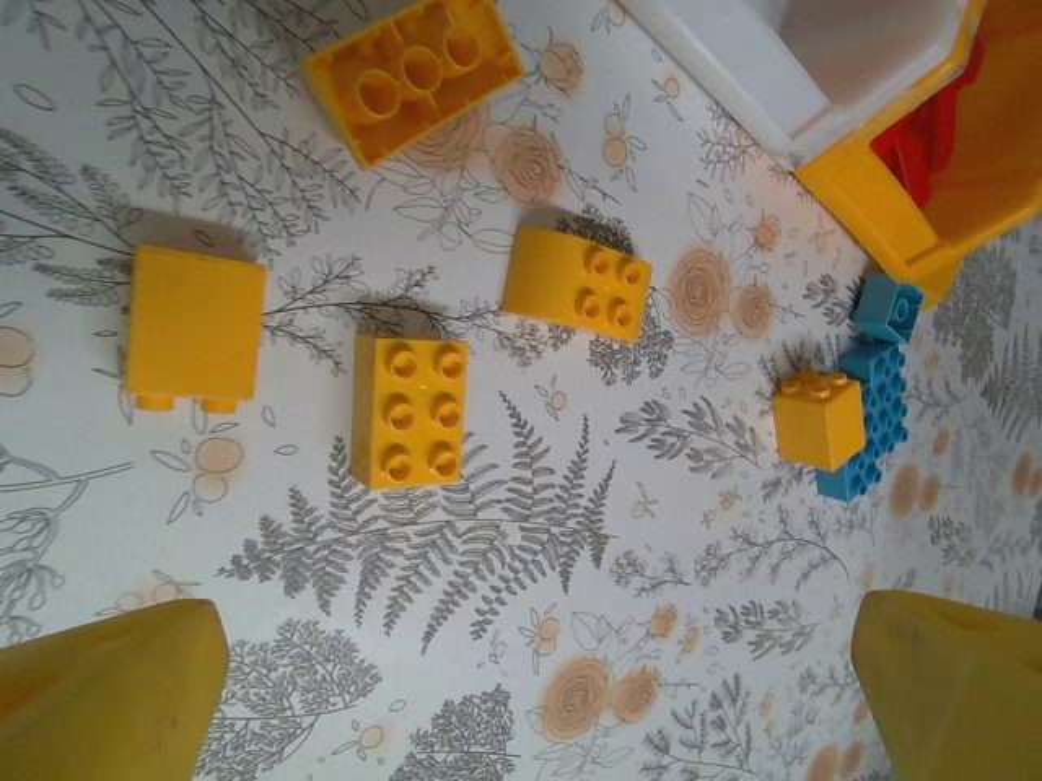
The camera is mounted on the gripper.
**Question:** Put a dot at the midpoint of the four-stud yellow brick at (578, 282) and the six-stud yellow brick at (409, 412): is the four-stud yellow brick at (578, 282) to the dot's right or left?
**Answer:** right

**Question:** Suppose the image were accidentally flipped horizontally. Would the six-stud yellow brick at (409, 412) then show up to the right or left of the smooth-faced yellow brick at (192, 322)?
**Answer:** left

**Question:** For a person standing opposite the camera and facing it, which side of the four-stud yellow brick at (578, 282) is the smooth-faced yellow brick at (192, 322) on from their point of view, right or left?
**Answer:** right

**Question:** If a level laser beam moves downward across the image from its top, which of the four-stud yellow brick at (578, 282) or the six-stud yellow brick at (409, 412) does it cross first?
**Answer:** the four-stud yellow brick

